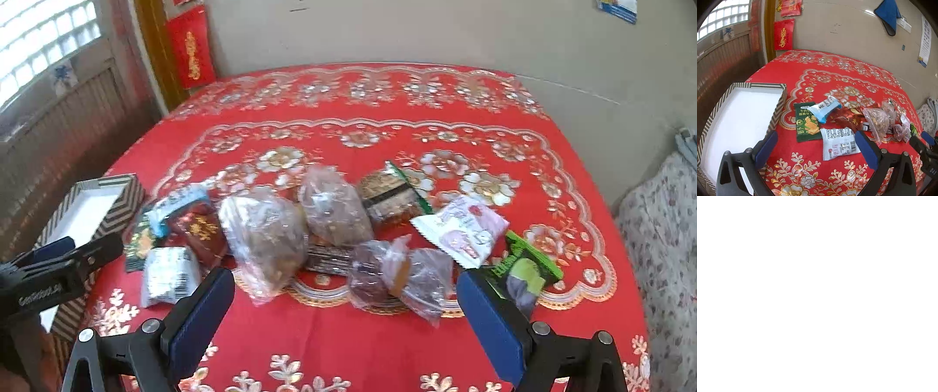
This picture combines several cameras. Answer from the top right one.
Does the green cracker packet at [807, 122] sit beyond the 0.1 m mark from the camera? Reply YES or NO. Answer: YES
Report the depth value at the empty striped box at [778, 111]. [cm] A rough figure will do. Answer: Looks like 19 cm.
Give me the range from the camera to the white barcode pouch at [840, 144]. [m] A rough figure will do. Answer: Approximately 0.16 m.
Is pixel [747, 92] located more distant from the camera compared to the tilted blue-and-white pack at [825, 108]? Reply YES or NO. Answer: YES
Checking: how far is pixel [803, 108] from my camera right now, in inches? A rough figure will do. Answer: That's 8 in.
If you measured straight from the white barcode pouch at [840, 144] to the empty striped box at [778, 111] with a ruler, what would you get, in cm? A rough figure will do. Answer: Estimated: 14 cm.
